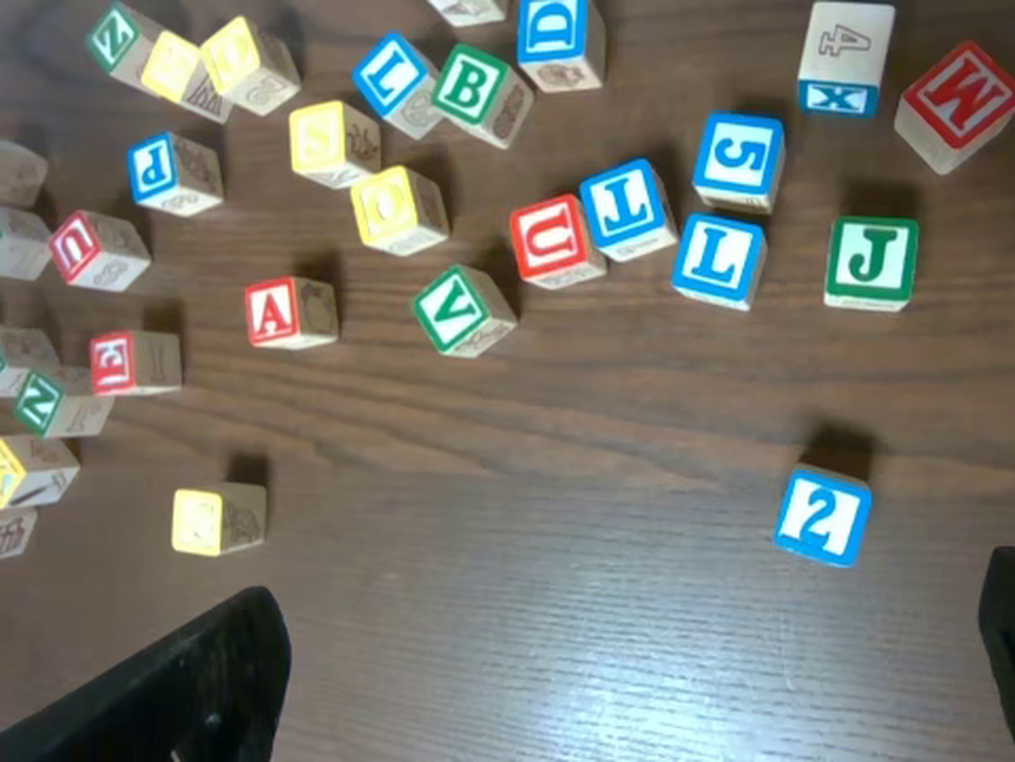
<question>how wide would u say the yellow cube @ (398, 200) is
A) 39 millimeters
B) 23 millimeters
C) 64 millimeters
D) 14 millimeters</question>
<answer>A)</answer>
